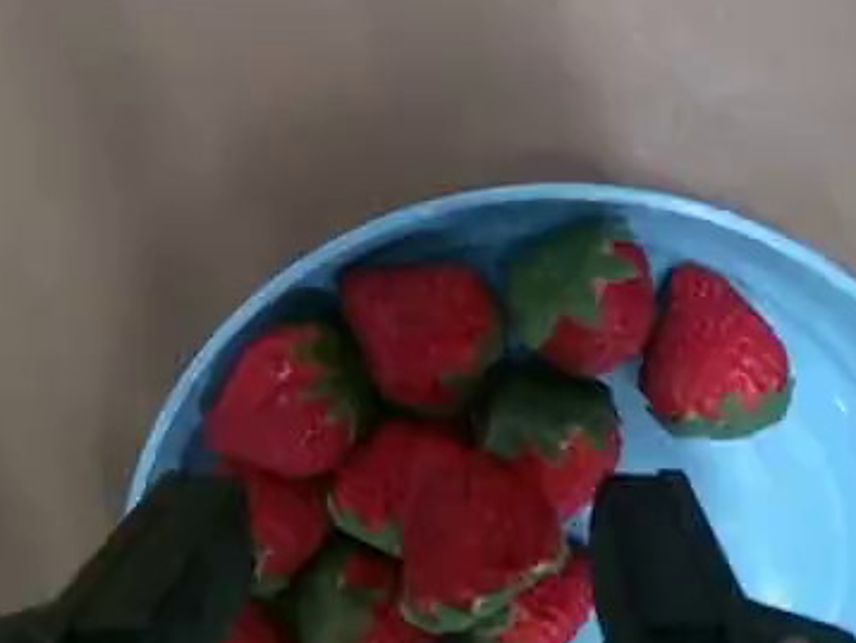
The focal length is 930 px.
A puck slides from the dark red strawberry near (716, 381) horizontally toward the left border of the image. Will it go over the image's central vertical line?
Yes
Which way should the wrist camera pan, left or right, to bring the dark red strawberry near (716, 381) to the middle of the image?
Right
